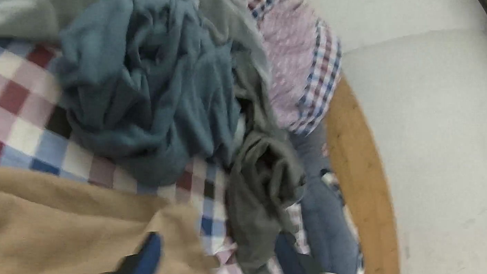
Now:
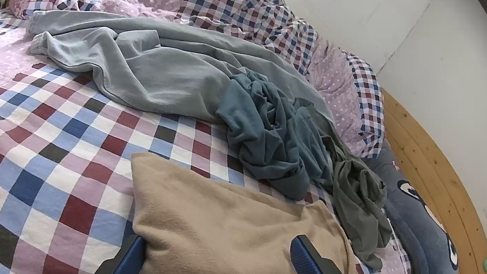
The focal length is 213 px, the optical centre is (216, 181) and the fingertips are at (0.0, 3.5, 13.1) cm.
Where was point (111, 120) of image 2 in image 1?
out of view
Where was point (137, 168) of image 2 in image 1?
out of view
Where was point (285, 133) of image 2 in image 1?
[164, 78]
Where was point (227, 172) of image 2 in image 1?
[39, 138]
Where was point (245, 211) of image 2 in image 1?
[20, 236]
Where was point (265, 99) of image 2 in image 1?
[153, 20]
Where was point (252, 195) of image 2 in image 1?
[55, 191]
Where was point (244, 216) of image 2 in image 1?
[13, 250]
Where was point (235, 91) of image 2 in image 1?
[111, 1]
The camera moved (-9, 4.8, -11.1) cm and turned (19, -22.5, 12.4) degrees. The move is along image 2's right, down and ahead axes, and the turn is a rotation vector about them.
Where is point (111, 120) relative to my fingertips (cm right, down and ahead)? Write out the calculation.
Match in image 1: out of view, so can't triangulate
Depth by eye ~ 21.9 cm
Right of the camera ~ -12.3 cm
Down from the camera ~ -7.2 cm
Offset = (right, down, depth) - fingertips = (-12.3, -7.2, 21.9) - (0.0, 3.5, 13.1) = (-12.3, -10.7, 8.8) cm
Is that point where the fingertips would close? no
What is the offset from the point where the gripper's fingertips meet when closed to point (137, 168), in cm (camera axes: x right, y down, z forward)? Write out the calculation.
Match in image 1: out of view, so can't triangulate
Depth by eye ~ 14.6 cm
Right of the camera ~ -5.7 cm
Down from the camera ~ -0.9 cm
Offset = (right, down, depth) - fingertips = (-5.7, -0.9, 14.6) - (0.0, 3.5, 13.1) = (-5.7, -4.4, 1.5) cm
Is that point where the fingertips would close? no
